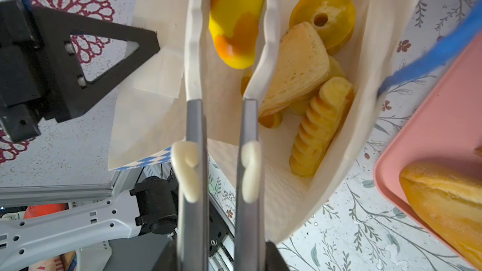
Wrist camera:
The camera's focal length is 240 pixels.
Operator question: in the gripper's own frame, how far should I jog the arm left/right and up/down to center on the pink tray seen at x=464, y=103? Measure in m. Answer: right by 0.284m, down by 0.024m
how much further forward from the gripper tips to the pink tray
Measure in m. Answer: 0.191m
